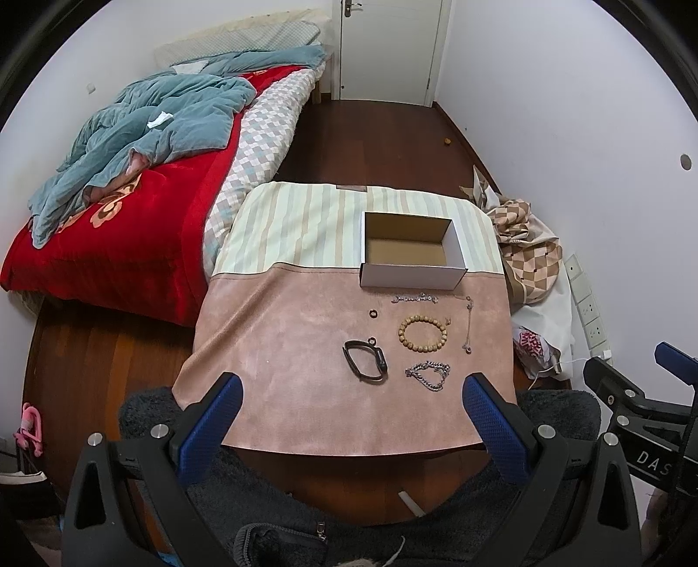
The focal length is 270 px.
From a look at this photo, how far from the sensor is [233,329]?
411 mm

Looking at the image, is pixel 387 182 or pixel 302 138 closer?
pixel 387 182

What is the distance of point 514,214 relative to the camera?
0.798 meters

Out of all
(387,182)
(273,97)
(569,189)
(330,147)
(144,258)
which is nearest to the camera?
(144,258)

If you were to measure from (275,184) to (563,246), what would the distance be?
3.455ft

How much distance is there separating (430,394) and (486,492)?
0.609 ft

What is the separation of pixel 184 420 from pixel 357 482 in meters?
0.785

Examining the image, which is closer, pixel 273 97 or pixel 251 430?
pixel 251 430

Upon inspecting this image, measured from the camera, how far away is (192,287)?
0.532 m

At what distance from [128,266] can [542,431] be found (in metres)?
0.768

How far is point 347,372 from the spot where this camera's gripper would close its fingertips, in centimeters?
28.1

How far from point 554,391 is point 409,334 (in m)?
0.328

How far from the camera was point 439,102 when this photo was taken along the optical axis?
6.081ft

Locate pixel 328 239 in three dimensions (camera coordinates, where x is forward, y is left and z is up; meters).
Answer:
(0.520, 0.046, 0.112)

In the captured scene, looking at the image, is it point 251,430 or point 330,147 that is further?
point 330,147

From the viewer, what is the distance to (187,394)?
355mm

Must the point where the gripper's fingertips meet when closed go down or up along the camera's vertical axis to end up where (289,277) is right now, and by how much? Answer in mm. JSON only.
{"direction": "up", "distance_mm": 68}

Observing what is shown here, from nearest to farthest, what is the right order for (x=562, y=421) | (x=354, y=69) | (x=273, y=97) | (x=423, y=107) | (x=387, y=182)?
(x=562, y=421)
(x=273, y=97)
(x=387, y=182)
(x=354, y=69)
(x=423, y=107)

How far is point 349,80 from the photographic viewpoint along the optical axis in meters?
1.783

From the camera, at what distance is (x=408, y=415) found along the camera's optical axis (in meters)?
0.368

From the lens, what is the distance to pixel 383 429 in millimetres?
357

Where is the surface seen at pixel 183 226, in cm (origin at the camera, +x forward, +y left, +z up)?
(47.2, 35.3, 14.7)

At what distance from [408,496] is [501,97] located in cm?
184.7

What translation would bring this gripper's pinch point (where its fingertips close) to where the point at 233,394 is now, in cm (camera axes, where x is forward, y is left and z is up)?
(-2.9, 5.0, -0.7)

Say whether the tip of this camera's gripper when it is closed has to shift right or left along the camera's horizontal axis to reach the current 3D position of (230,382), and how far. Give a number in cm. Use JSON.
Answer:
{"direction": "left", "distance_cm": 5.1}

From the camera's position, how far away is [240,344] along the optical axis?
40.8cm

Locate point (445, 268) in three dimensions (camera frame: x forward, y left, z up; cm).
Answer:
(42.2, -15.5, 4.4)
